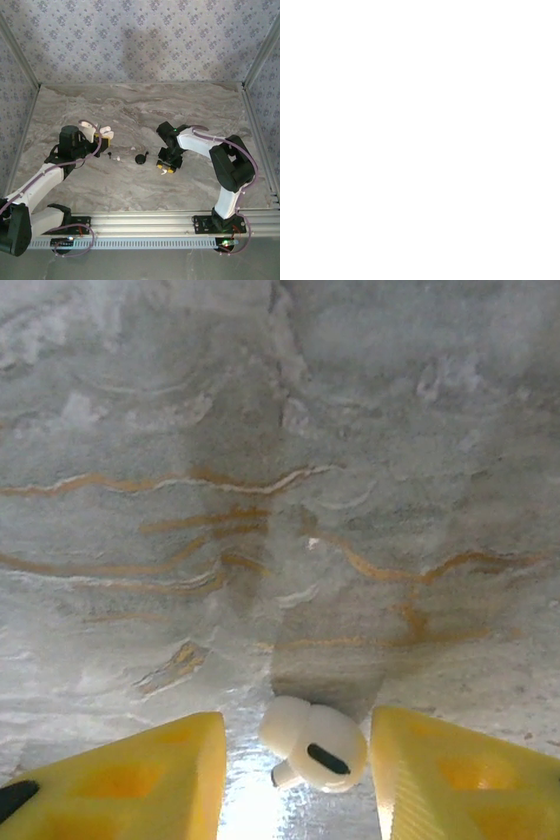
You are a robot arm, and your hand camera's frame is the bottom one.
I'd like the real length of the white earbud at (315, 749), please.
22 millimetres
Give me the depth of the table at (292, 451).
66 millimetres
Find the true width of the white earbud at (315, 749).
16 millimetres
what's the real distance the white earbud at (315, 749) to the table at (292, 451)
59 millimetres
